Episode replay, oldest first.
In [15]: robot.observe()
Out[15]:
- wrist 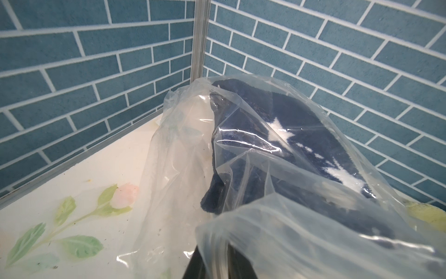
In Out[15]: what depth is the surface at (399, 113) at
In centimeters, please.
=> Maybe 35.1 centimetres.
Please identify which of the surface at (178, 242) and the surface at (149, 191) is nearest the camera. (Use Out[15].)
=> Pretty sure it's the surface at (178, 242).
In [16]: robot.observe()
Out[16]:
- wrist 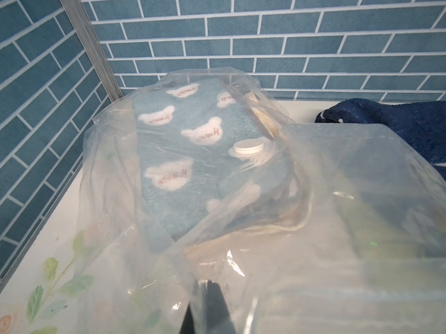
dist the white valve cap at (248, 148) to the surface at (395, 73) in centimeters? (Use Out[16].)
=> 44.6 centimetres or so.
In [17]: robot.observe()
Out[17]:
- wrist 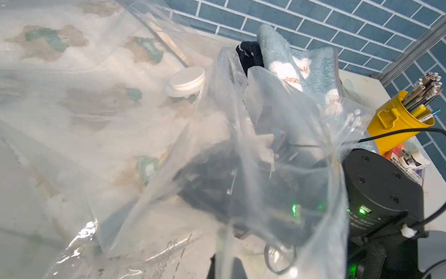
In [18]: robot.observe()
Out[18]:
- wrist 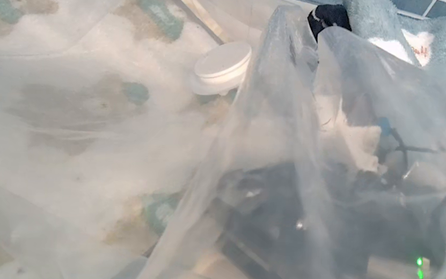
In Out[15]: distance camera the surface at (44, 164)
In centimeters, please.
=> Roughly 29.2 centimetres.
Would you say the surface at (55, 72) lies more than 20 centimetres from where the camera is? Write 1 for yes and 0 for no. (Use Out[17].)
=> 1
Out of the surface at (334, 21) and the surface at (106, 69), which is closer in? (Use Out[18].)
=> I'd say the surface at (106, 69).
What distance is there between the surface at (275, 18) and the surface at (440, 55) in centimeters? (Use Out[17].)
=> That's roughly 51.7 centimetres.
